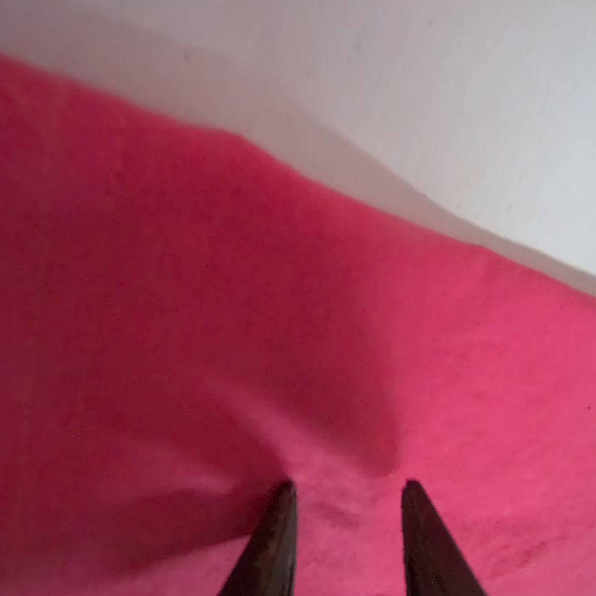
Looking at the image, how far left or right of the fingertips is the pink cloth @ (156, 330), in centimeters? 3.5cm to the left
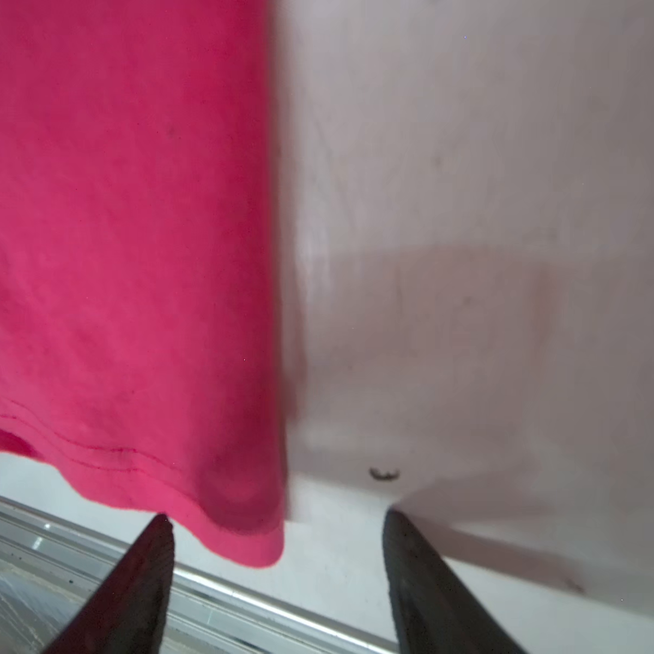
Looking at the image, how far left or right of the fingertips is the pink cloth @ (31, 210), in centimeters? 5.0cm to the left
